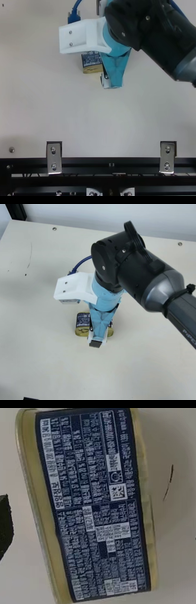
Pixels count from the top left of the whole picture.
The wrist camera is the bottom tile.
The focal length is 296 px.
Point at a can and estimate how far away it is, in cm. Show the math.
Location: (97, 502)
Endpoints: (74, 408), (108, 597)
Span in the image = √((108 - 74)² + (597 - 408)²) = 192 px
True span ≈ 8.8 cm
Depth = focal length × true span / span in the image = 296 × 8.8 / 192 = 13.6 cm
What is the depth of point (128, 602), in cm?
20.6
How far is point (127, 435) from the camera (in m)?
0.121
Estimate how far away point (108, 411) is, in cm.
12.1
